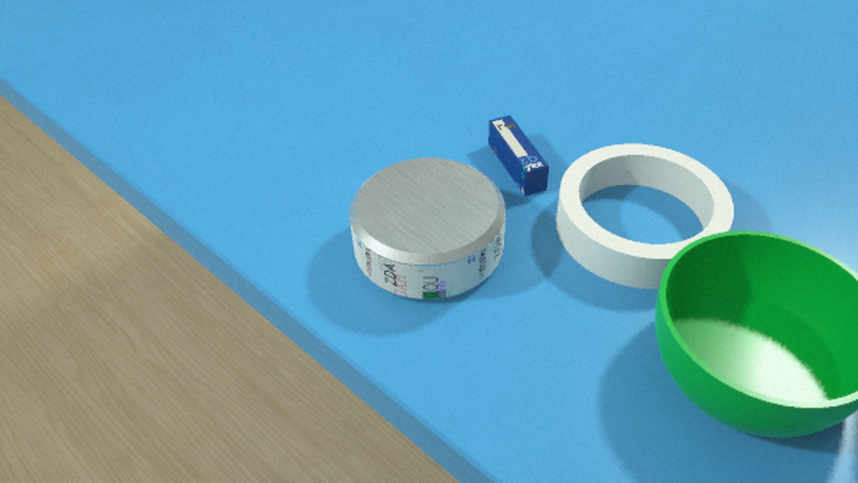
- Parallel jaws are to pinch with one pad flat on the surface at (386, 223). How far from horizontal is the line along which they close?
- Roughly 90 degrees
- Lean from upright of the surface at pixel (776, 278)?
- Roughly 16 degrees
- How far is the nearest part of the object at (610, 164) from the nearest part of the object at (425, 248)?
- Roughly 3.4 cm
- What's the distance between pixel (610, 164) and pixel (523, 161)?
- Roughly 5.3 cm
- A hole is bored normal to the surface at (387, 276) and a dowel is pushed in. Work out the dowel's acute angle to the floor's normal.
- Roughly 90 degrees
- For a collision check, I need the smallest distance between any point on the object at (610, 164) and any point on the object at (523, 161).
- Roughly 1.2 cm
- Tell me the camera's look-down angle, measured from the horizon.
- Roughly 45 degrees
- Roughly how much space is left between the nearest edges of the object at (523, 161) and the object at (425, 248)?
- Roughly 2.9 cm
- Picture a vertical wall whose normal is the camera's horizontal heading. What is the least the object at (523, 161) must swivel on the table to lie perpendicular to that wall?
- Roughly 18 degrees
